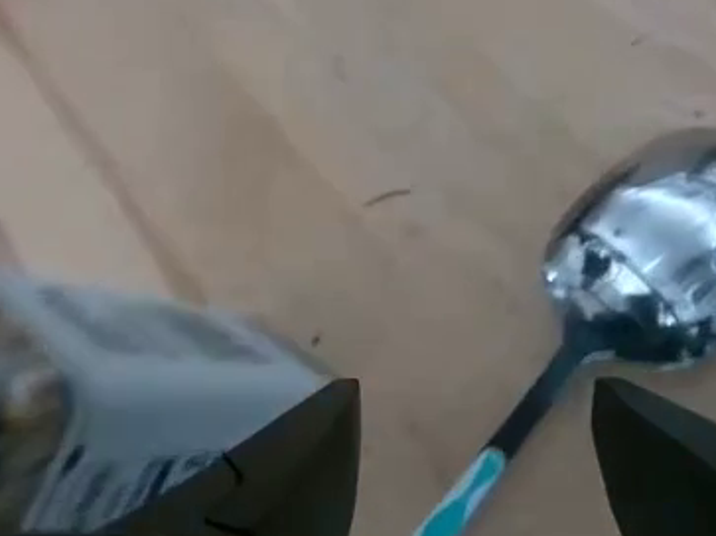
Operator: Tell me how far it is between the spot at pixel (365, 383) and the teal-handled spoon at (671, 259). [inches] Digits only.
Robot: 2.8
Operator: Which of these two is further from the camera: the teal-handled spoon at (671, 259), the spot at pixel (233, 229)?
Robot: spot at pixel (233, 229)
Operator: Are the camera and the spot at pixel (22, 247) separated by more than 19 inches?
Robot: no
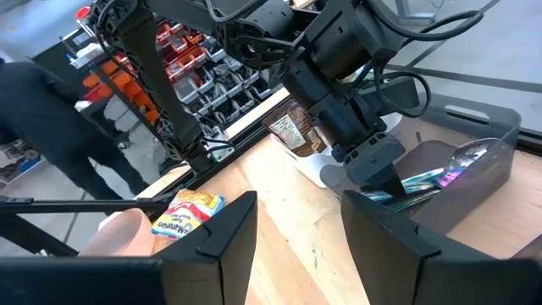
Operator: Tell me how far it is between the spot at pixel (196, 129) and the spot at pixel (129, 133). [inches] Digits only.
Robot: 91.7
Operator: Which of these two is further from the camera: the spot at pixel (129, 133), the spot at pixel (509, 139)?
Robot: spot at pixel (129, 133)
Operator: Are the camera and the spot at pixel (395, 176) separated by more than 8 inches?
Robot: yes
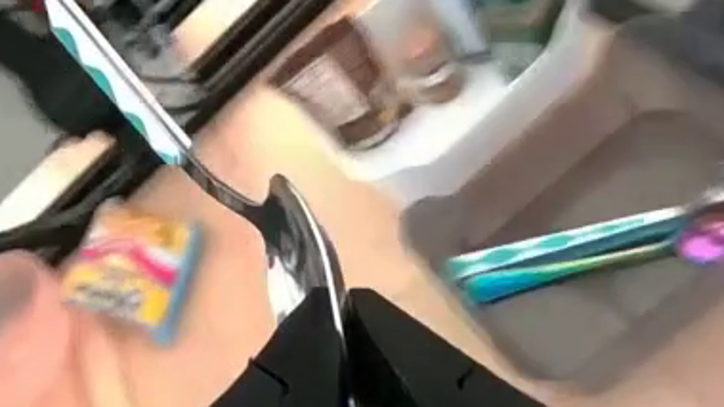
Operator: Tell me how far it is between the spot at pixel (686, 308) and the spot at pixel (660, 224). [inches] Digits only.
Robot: 1.9
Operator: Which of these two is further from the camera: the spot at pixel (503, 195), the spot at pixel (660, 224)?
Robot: spot at pixel (503, 195)
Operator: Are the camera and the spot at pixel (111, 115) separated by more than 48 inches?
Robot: no
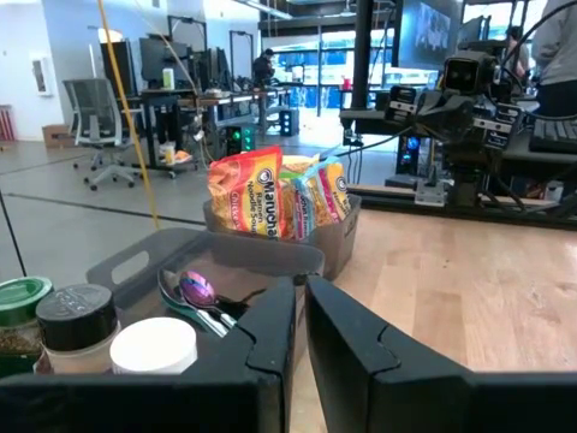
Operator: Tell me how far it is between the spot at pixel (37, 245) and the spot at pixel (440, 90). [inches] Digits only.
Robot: 108.7
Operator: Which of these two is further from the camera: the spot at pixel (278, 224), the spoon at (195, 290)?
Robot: spot at pixel (278, 224)
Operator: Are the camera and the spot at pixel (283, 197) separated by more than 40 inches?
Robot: no
